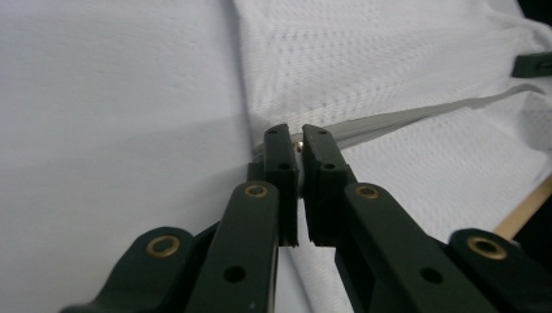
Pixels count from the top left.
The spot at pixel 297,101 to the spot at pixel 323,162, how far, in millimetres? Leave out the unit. 65
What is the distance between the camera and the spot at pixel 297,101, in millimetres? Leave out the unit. 143
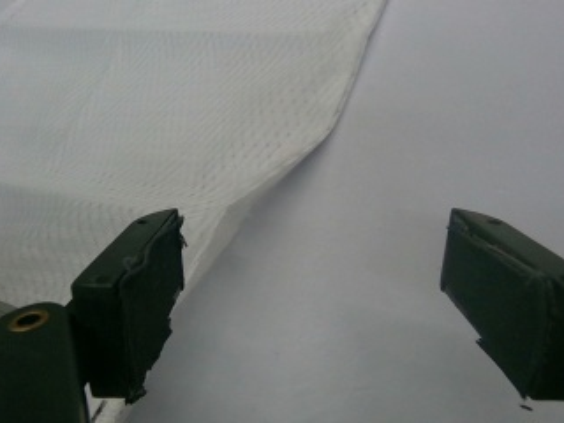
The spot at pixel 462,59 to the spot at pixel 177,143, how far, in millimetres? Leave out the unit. 168
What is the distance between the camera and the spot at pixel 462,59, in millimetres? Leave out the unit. 203
